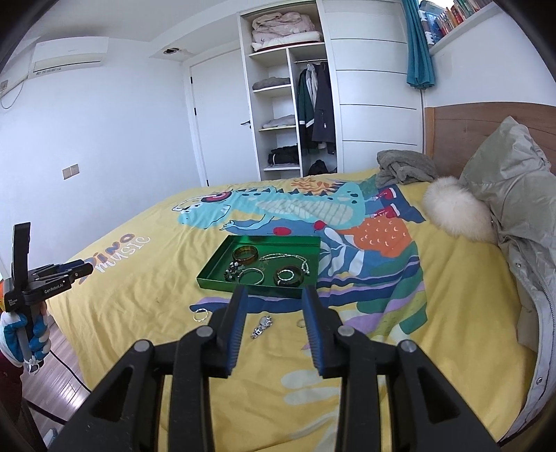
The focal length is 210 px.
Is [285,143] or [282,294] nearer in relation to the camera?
[282,294]

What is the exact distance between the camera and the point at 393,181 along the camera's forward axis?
84.0 centimetres

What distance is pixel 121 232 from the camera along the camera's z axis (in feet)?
3.146

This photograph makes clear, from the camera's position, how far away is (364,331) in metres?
0.346

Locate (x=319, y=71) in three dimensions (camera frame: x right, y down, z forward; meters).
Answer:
(0.373, -1.371, 1.391)

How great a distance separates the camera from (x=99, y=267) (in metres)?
0.636

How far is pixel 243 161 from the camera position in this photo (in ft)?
8.124

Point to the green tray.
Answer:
(212, 278)

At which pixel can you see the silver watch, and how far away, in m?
(262, 322), 0.417 m

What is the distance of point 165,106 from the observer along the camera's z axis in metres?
2.001

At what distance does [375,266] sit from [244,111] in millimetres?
2317

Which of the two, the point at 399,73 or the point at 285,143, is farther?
the point at 285,143

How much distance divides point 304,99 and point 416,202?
1.407m

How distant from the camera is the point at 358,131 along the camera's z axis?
4.731 feet

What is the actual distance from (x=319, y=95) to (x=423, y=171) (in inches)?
44.81

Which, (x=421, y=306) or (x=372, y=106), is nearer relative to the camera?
(x=421, y=306)

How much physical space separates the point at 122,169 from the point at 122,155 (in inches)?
5.56

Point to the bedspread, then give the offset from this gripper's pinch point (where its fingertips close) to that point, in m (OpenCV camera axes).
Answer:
[139,296], offset (-0.389, 0.141, 0.373)

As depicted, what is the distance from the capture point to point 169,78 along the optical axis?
1.906m

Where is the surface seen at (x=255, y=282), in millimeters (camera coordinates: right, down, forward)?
(-50, 123, 529)
